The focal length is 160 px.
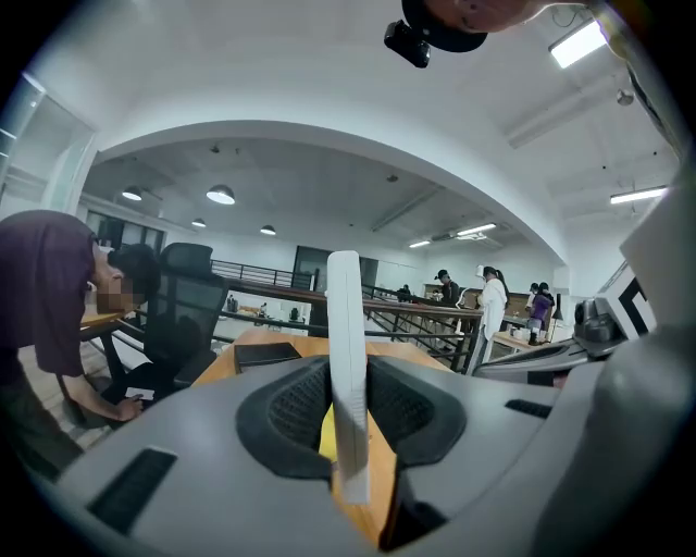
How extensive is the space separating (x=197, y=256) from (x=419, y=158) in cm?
166.5

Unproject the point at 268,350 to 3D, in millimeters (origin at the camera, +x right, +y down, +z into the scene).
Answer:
(-271, 246, 494)

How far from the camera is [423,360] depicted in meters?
0.77

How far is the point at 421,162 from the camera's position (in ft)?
3.75

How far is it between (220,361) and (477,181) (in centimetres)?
229.7

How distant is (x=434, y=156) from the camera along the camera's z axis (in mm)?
1131

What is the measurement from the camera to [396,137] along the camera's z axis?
105.3 cm

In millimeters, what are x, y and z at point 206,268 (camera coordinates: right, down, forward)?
(-744, -50, 700)

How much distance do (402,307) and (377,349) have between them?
0.41 meters

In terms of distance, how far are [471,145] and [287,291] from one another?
231.4 centimetres

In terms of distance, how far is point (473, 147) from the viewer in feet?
4.11

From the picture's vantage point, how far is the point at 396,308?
43.98 inches

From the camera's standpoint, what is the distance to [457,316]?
49.31 inches

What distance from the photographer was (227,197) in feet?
7.38

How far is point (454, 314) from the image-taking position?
4.073 feet

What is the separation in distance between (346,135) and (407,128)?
569 mm

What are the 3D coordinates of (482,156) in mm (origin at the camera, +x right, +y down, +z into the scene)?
(1498, -1367, 1282)
